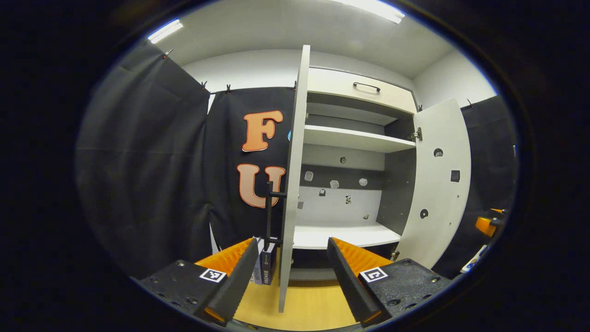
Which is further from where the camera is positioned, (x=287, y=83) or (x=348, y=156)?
(x=287, y=83)

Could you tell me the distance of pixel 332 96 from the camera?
0.266m

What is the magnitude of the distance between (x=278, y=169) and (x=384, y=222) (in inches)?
14.58

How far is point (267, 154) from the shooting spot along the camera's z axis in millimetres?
473

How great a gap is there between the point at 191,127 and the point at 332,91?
0.469 m

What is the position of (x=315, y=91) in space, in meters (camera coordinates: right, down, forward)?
(0.041, -0.173, 0.256)

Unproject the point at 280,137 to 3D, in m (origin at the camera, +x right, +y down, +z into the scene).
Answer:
(-0.044, -0.117, 0.475)

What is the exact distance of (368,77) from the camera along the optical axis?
0.264 m

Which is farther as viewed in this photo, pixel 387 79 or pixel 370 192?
pixel 387 79

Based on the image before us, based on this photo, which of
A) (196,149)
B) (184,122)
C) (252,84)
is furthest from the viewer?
(252,84)

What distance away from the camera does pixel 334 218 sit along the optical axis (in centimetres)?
38.9

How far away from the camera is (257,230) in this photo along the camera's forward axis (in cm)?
47.4

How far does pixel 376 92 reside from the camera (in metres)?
0.258

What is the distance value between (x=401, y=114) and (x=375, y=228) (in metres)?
0.337

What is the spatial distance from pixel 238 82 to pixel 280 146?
0.434 meters

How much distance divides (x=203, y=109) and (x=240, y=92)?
161 mm

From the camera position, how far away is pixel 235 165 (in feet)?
1.552

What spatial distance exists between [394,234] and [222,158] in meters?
0.578

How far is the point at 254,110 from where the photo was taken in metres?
0.477

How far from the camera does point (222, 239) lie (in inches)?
18.33

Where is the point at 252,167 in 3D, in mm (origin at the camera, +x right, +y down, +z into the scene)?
(-136, -4, 470)

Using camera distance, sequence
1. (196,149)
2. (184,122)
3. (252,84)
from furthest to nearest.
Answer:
(252,84) > (196,149) > (184,122)

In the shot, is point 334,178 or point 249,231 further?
point 249,231
